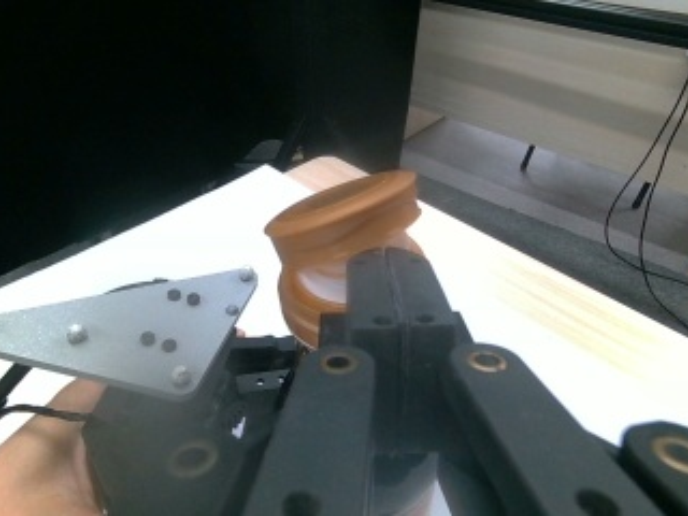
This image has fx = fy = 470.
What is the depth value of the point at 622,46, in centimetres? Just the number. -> 117.5
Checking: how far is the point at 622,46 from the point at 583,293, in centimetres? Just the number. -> 103.6
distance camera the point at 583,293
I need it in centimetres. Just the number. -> 45.0
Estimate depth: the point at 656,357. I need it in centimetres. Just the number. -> 39.5
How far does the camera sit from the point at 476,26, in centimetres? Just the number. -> 139.5
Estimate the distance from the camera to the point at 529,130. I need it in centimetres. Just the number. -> 147.2
